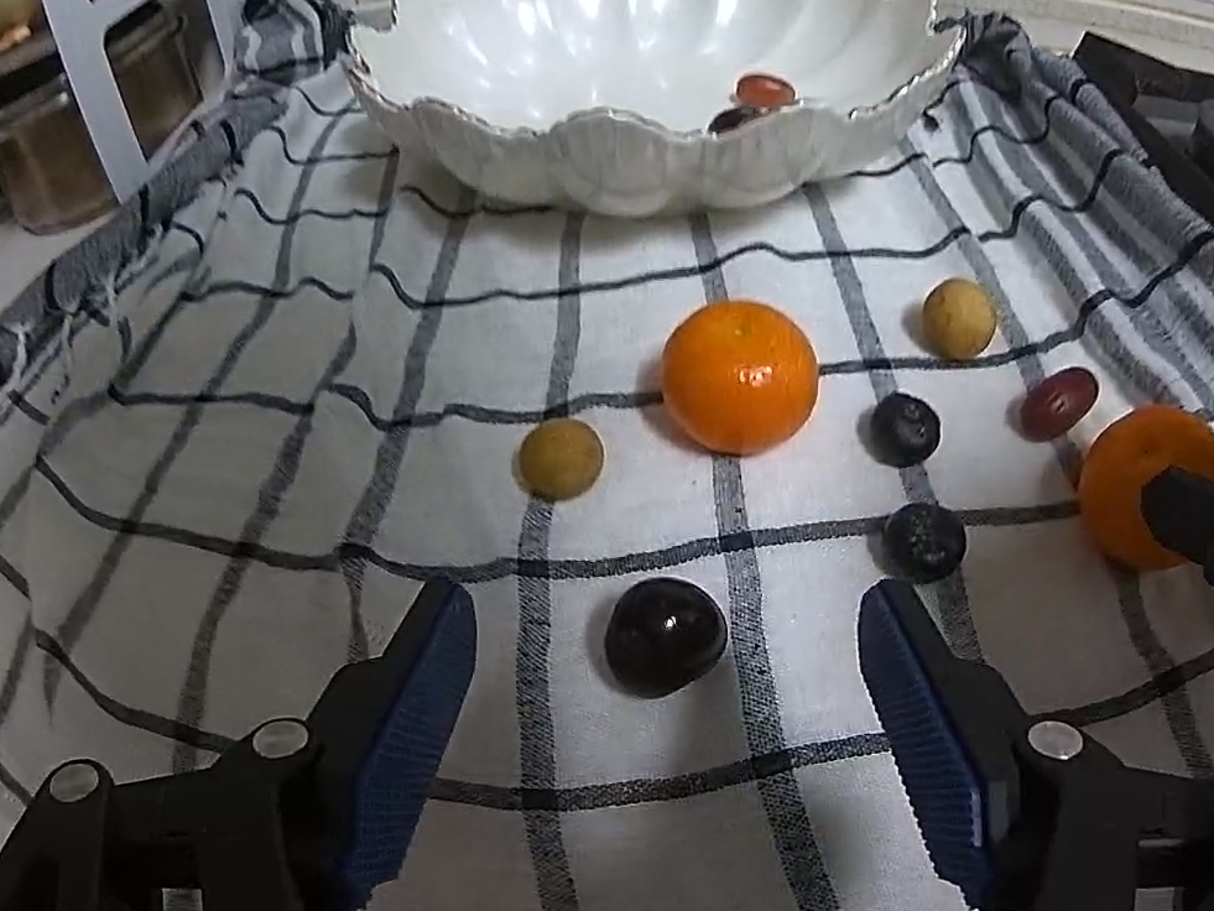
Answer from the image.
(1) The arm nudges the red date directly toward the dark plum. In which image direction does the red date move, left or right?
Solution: left
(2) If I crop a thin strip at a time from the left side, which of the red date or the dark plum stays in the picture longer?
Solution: the red date
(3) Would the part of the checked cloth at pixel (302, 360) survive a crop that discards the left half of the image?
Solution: no
